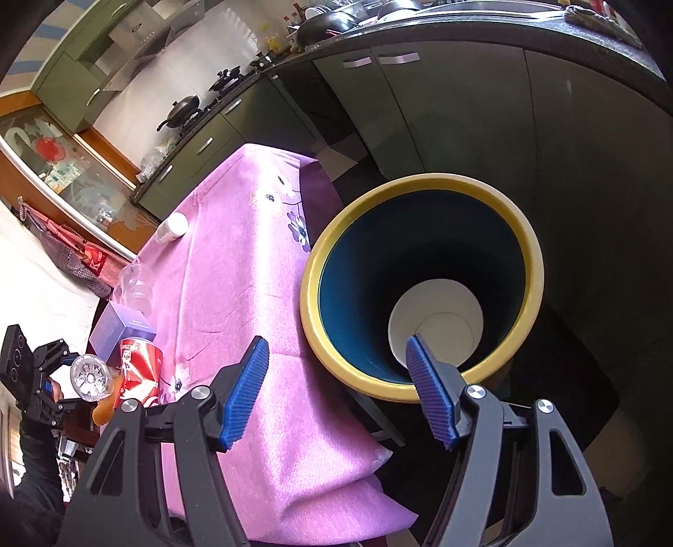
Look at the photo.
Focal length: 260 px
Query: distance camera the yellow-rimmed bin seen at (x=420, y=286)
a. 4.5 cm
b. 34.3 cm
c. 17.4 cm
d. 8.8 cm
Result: b. 34.3 cm
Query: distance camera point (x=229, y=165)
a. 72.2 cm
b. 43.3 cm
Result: b. 43.3 cm
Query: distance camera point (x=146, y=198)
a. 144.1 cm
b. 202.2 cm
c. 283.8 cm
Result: a. 144.1 cm
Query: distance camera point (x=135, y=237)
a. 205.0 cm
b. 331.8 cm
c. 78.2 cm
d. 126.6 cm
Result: d. 126.6 cm
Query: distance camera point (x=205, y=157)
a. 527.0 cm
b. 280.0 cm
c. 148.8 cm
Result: c. 148.8 cm
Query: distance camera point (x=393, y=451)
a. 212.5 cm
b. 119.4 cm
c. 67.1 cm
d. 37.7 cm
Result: c. 67.1 cm
